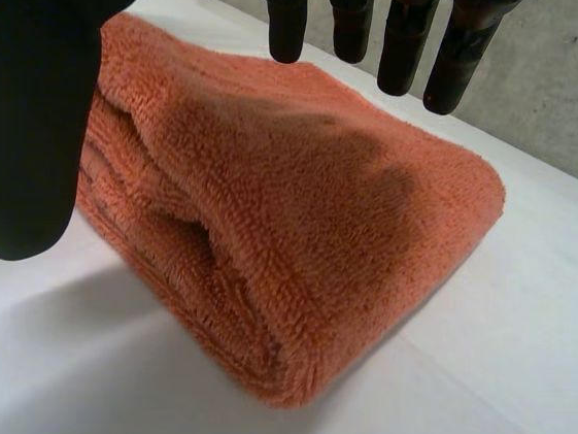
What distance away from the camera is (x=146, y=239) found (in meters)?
0.139

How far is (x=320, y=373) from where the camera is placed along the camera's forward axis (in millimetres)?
110

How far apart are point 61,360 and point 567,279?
0.282 metres

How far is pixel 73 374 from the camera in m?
0.115

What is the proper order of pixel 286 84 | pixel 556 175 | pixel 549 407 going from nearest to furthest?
1. pixel 549 407
2. pixel 286 84
3. pixel 556 175

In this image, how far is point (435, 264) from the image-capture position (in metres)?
0.162

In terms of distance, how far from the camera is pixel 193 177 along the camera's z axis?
124 mm

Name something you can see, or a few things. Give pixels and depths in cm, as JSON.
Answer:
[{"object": "orange towel", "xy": [294, 219], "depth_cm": 12.8}]

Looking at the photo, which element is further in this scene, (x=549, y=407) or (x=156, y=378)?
(x=549, y=407)

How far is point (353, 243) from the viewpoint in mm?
134

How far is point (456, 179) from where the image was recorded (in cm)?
21.1

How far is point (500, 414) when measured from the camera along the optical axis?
16.1cm

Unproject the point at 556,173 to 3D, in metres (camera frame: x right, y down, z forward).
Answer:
(0.357, -0.058, 0.552)

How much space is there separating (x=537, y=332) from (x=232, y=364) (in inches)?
6.46

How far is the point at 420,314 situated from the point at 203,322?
0.107 metres

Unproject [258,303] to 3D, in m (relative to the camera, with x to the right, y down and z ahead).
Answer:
(-0.009, 0.024, 0.115)

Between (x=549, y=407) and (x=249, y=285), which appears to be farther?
(x=549, y=407)

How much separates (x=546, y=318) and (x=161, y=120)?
217 mm
